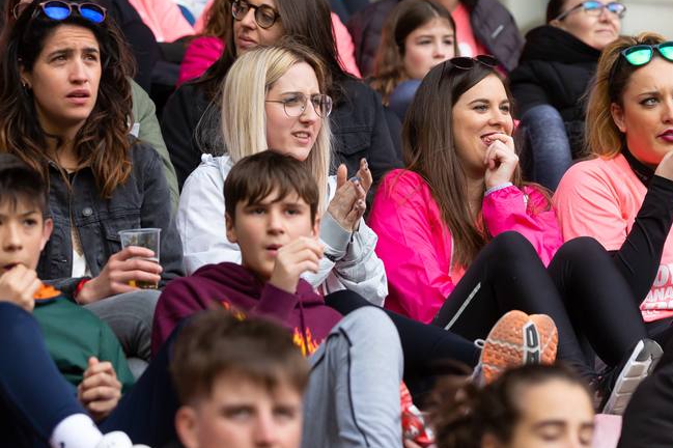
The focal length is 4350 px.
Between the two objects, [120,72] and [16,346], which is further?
[120,72]

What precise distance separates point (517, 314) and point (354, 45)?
16.0 ft

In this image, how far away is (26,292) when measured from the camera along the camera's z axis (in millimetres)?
7875

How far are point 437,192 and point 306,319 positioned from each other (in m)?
1.89

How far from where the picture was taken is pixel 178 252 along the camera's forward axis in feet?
32.2

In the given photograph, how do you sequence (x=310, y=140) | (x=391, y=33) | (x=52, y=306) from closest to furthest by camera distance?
(x=52, y=306) → (x=310, y=140) → (x=391, y=33)

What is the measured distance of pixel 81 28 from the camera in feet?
32.8

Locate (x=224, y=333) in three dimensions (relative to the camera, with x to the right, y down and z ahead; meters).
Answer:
(-0.17, 0.17, 6.64)

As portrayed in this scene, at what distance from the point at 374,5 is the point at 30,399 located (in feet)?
20.1

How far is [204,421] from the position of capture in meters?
6.51

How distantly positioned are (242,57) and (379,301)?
0.97m

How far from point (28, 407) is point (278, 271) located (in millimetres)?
799

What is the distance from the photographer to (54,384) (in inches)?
295

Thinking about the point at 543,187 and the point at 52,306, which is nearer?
the point at 52,306

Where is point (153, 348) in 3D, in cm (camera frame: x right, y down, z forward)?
(-36, 24, 849)

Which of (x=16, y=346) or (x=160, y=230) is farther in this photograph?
(x=160, y=230)

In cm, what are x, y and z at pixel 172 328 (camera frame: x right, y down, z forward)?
(-31, 20, 833)

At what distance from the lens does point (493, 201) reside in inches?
406

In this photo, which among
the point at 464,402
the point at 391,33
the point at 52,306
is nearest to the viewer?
the point at 464,402

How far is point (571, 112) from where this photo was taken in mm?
12492

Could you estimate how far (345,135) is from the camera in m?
11.2

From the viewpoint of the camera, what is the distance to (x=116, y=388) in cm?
801

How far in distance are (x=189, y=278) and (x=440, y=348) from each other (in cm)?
67
